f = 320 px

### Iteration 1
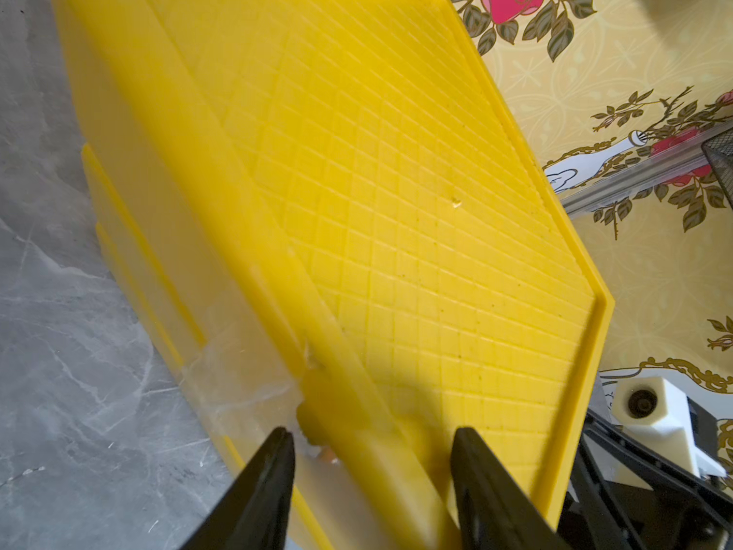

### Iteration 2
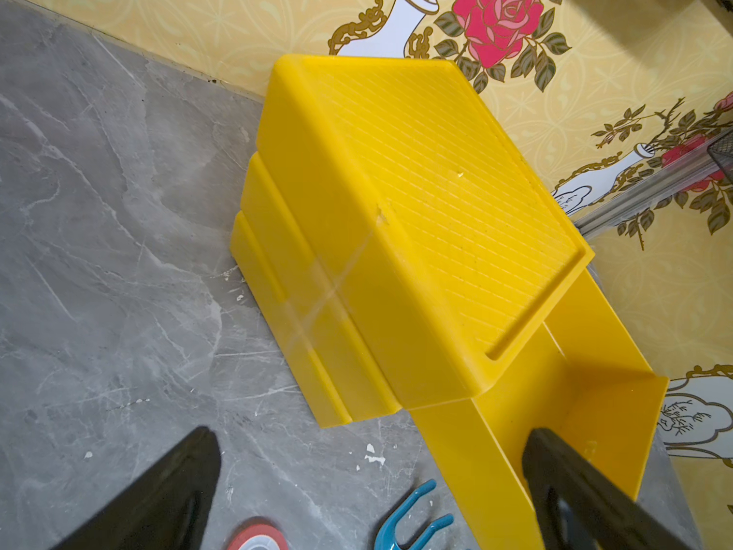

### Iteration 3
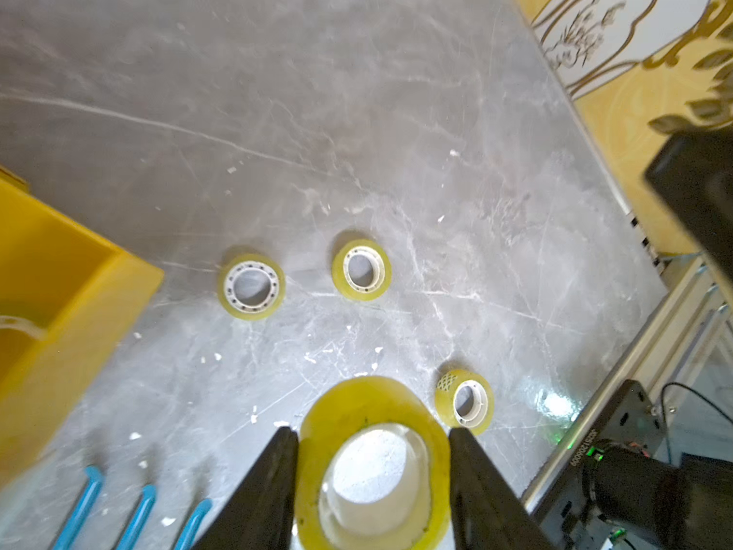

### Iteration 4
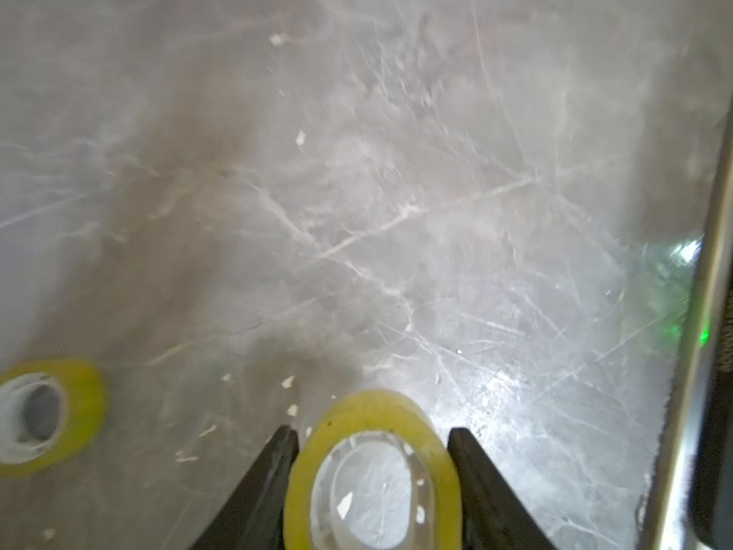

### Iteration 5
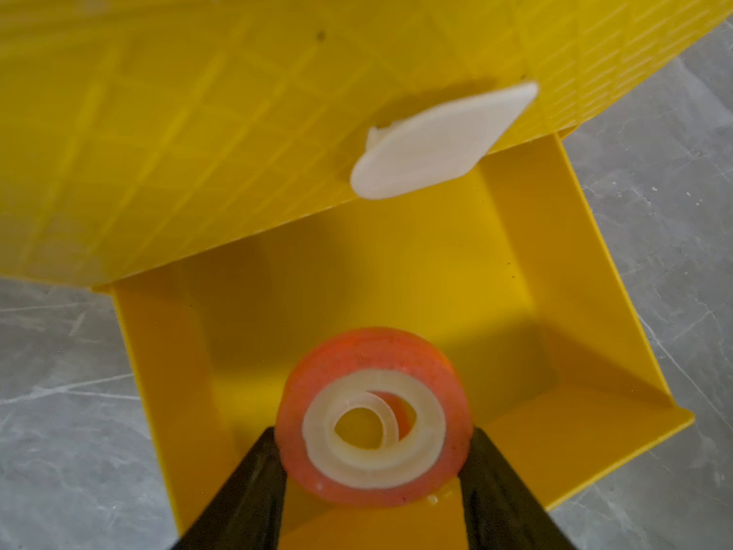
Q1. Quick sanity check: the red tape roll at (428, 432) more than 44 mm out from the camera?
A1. yep

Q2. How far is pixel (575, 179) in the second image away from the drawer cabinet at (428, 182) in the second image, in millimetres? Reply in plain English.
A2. Around 664 mm, point to point.

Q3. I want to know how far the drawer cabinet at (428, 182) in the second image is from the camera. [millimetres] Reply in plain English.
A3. Maybe 203 mm.

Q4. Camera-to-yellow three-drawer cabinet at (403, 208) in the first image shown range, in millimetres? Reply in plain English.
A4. Depth: 120 mm.

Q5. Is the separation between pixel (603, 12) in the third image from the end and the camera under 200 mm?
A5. nope

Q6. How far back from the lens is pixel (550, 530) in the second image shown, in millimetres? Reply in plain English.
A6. Looks like 85 mm.

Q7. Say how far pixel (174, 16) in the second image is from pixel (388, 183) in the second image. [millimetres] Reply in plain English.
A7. About 425 mm, straight-line.

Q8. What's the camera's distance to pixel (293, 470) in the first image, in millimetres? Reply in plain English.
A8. Somewhere near 96 mm.

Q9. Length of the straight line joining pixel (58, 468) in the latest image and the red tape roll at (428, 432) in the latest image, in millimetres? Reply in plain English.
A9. Close to 172 mm.

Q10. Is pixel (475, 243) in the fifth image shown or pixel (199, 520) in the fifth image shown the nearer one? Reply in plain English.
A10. pixel (199, 520) in the fifth image shown

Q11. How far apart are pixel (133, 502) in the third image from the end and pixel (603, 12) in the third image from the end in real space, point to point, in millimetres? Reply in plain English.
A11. Roughly 634 mm.

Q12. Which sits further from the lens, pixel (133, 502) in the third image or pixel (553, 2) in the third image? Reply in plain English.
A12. Pixel (553, 2) in the third image.

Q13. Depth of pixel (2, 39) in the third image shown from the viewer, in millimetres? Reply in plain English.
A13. Looks like 212 mm.

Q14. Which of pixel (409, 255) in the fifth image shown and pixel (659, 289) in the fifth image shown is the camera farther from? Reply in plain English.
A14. The farther one is pixel (659, 289) in the fifth image shown.

